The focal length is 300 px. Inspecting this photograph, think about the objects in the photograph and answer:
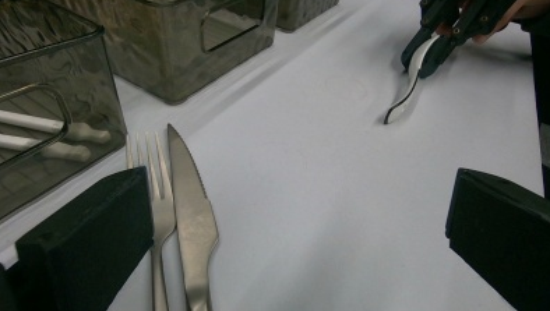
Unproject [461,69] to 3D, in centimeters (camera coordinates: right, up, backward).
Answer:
(20.9, 9.7, -34.0)

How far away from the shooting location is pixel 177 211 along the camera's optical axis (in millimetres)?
172

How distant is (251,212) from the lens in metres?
0.179

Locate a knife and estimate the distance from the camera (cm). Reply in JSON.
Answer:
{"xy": [194, 221], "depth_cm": 16.9}

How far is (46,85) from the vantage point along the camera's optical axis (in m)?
0.143

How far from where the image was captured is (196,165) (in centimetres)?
19.9

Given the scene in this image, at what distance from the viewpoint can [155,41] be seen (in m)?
0.202

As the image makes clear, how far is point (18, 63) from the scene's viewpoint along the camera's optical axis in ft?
0.426

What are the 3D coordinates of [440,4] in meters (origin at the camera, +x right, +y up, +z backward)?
(0.162, 0.147, -0.296)

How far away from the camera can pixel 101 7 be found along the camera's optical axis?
0.696ft

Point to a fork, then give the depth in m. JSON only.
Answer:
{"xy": [159, 205], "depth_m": 0.173}

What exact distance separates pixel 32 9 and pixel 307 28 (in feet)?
0.876

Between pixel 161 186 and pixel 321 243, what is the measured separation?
101 millimetres

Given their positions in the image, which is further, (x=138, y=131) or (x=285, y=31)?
(x=285, y=31)

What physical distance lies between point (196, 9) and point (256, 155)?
10.7cm

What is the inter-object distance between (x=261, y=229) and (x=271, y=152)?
0.061 m

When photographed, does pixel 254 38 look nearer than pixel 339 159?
No

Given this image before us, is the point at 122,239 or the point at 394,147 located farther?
the point at 394,147

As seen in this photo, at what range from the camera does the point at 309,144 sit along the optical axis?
8.89 inches
